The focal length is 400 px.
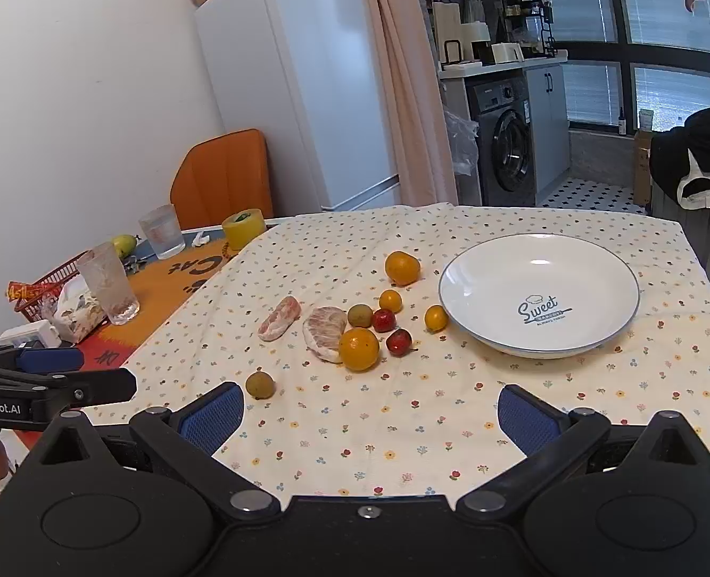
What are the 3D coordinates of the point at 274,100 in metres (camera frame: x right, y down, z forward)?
(-0.259, -0.596, 1.145)

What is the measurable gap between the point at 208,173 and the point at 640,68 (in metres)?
2.697

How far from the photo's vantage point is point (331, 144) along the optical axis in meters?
1.177

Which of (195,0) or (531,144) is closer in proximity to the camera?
(195,0)

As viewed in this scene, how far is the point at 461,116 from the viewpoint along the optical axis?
1.606 meters

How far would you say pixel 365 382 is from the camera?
0.366 metres

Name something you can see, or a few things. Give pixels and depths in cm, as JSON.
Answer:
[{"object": "glossy white plate", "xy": [624, 281], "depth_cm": 34.1}, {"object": "soft flowered cloth", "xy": [411, 446], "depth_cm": 29.2}]

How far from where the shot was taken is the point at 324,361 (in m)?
0.405

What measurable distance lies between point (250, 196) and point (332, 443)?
107.3 cm

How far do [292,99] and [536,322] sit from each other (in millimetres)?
1005

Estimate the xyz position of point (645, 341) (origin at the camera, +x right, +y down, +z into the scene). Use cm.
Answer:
(27.3, 5.0, 29.9)

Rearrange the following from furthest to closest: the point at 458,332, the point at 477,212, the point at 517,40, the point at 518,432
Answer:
the point at 517,40 > the point at 477,212 > the point at 458,332 > the point at 518,432

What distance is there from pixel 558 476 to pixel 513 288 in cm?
38.4

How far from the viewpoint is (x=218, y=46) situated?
3.906 feet

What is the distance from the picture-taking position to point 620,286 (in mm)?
343

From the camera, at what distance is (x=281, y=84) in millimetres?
1085

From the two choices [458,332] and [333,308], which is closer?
[458,332]

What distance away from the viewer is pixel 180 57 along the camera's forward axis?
4.070 ft
